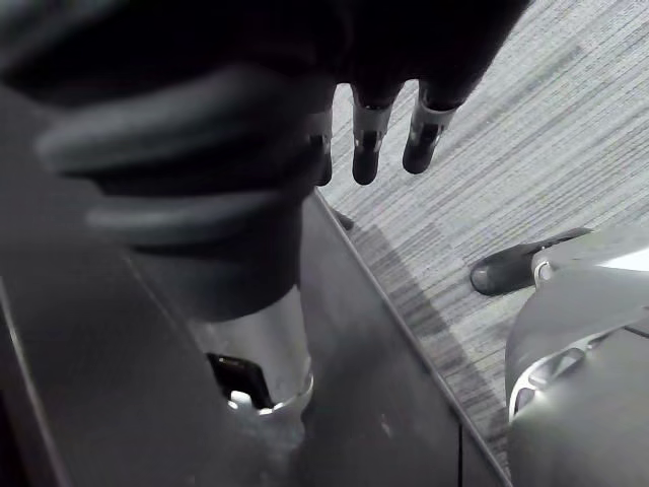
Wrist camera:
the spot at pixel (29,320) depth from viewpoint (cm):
9.2
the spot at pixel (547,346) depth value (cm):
15.2
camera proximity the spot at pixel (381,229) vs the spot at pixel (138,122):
spot at pixel (138,122)
